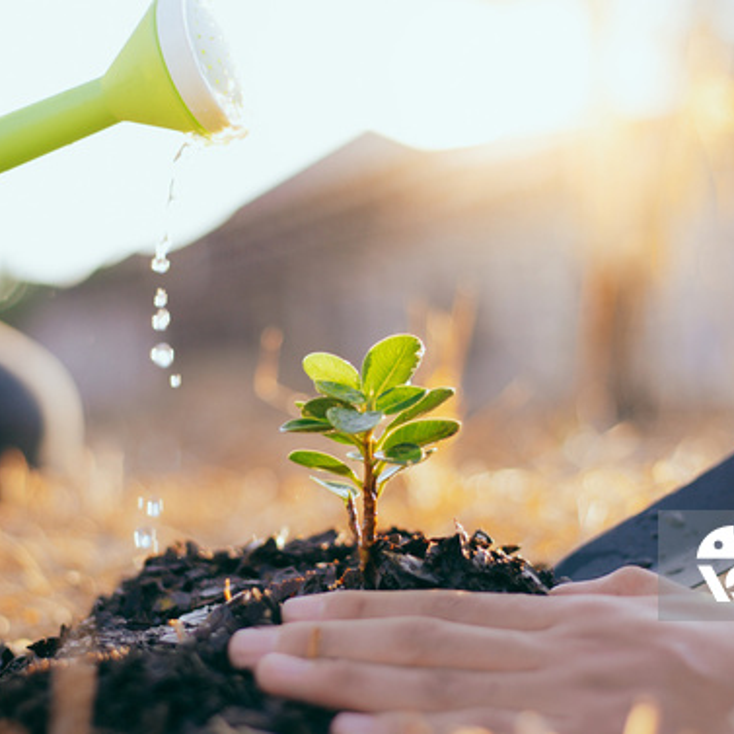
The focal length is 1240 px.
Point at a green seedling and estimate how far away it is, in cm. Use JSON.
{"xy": [368, 425], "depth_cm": 46.4}
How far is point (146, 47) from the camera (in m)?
0.509
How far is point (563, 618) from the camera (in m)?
0.450
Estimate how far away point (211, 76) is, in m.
0.508
